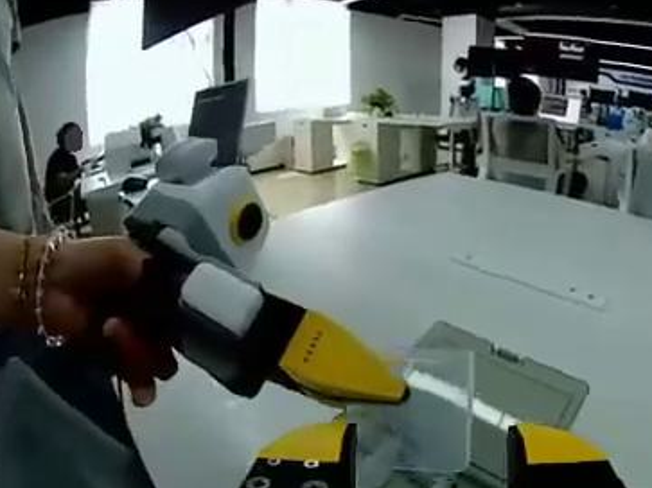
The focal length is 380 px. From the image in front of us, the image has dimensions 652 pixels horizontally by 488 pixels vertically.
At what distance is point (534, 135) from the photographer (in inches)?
71.25

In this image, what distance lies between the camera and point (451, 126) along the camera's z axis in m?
3.599

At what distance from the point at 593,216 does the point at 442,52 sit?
5.854 meters

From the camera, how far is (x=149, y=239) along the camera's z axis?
176 mm

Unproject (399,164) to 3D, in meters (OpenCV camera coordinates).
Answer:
(0.822, -0.919, 4.202)

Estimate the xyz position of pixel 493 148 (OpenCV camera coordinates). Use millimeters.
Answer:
(986, -596, 2072)

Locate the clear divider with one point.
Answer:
[422,413]

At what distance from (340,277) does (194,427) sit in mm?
360

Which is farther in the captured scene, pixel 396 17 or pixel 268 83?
pixel 396 17

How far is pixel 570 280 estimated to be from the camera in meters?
0.537

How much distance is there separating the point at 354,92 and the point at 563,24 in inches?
141.38

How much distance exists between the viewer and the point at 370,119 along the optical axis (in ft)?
13.239

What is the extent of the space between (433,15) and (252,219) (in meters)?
6.749

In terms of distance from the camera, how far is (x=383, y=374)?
135 millimetres

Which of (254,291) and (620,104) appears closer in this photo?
(254,291)

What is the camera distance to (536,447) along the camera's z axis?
2.89 inches

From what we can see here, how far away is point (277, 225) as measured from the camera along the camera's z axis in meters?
0.920

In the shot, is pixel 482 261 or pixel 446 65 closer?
pixel 482 261
